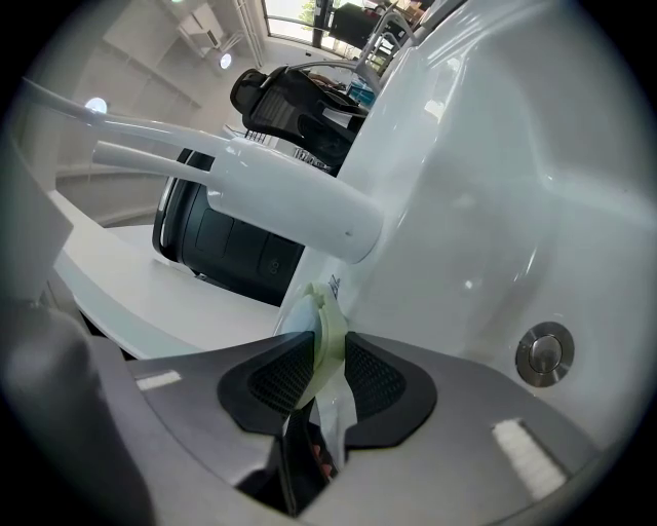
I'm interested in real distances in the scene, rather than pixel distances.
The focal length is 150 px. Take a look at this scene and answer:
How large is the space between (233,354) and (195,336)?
37.9cm

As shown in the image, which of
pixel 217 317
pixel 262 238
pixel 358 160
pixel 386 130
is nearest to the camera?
pixel 386 130

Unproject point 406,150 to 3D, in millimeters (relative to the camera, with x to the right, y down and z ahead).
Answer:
(53, -75, 88)

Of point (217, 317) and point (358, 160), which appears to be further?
point (217, 317)

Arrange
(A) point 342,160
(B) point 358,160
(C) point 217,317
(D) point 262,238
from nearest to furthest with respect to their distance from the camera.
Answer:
(B) point 358,160, (C) point 217,317, (D) point 262,238, (A) point 342,160

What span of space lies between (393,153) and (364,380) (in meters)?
0.15

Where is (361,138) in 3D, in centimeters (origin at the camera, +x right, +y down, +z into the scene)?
(3.5, -13.1, 14.2)

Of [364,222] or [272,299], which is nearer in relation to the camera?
[364,222]

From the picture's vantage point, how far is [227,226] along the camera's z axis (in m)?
0.48

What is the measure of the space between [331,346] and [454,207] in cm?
12.2

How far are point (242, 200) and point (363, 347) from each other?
114 millimetres

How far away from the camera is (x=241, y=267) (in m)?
0.52

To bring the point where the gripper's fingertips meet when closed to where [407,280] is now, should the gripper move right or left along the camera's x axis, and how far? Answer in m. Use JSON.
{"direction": "right", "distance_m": 0.057}

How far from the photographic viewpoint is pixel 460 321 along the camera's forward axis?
10.8 centimetres

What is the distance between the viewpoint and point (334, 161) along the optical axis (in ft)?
2.52

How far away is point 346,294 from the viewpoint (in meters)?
0.12

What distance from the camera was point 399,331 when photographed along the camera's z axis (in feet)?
0.38

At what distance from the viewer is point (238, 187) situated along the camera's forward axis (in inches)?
3.18

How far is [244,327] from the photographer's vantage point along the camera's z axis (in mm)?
387

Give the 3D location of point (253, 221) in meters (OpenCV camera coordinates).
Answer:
(-0.050, -0.025, 0.094)

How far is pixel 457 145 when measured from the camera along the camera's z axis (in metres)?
0.07

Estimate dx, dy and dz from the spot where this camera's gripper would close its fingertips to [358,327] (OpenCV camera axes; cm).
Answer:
(2.9, -0.1, 0.6)

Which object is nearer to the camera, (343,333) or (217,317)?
(343,333)

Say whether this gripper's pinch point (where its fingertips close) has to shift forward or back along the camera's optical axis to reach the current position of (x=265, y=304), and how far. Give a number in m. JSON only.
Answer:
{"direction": "forward", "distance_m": 0.406}

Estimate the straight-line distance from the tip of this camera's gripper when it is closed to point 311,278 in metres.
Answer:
0.07

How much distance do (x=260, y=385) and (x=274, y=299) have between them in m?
0.56

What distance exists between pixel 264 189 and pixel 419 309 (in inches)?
5.43
